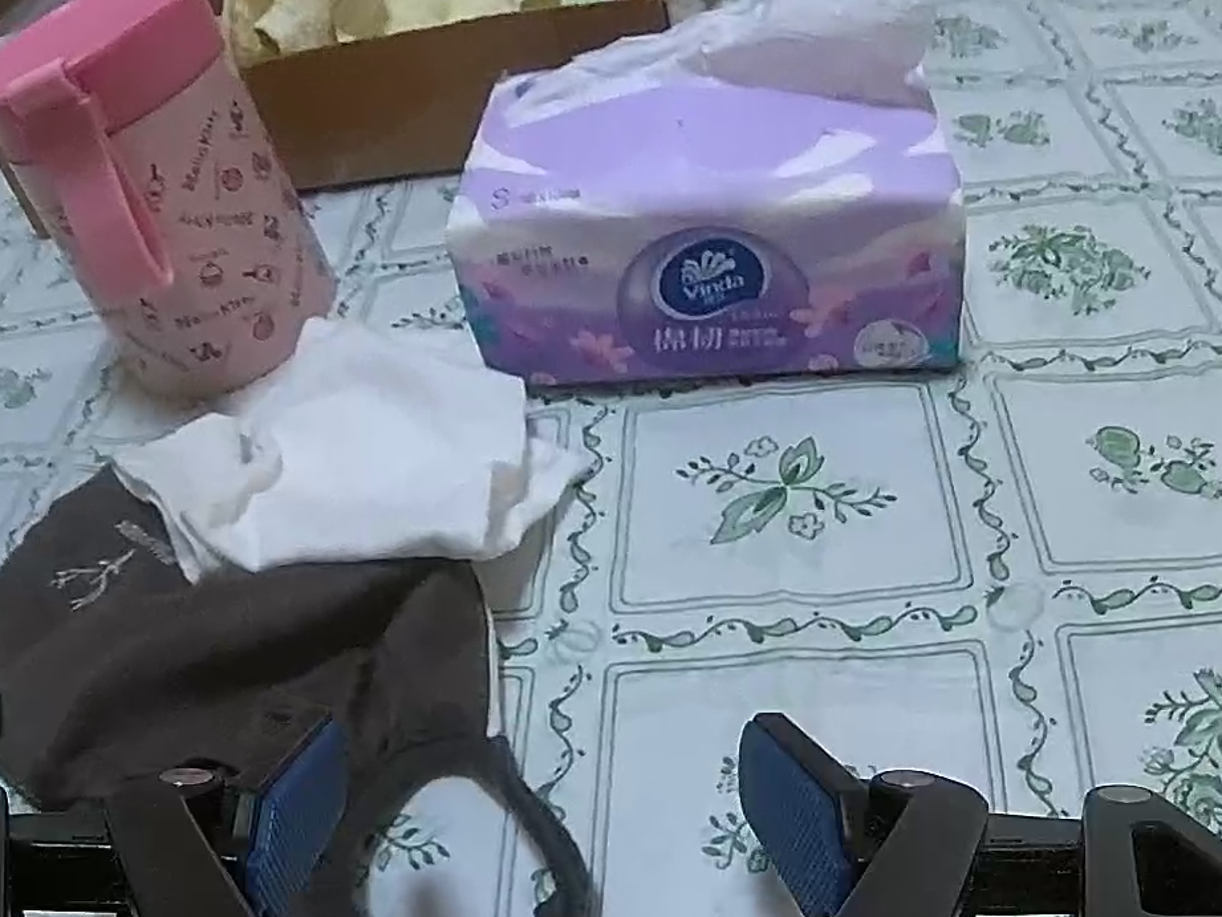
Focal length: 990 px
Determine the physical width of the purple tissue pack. 83mm.
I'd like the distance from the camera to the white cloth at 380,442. 265mm.
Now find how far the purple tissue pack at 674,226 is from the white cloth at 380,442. 96mm.
